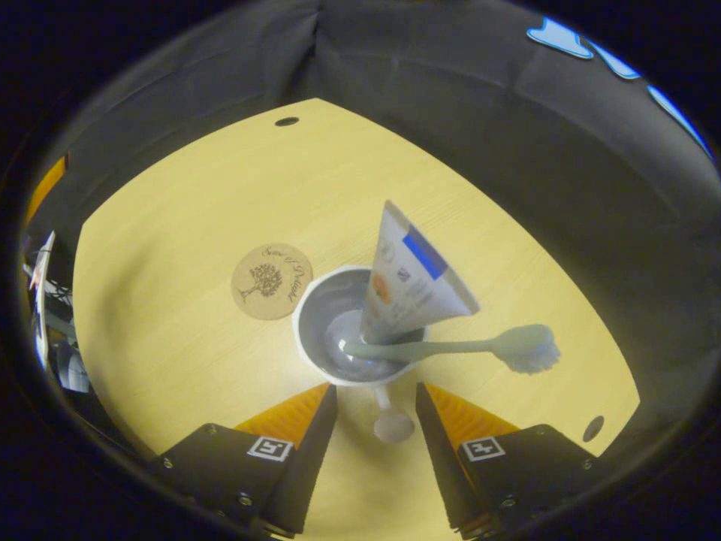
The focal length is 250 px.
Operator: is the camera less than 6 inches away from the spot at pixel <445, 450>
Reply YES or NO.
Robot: YES
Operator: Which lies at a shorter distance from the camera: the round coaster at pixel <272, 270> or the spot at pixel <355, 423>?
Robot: the spot at pixel <355, 423>
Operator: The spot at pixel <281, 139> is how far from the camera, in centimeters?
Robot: 36.5 centimeters
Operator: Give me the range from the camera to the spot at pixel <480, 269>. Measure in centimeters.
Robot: 25.1 centimeters
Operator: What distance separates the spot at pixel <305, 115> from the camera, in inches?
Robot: 16.5 inches
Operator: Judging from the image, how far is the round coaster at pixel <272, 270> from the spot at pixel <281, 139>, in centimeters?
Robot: 30.5 centimeters
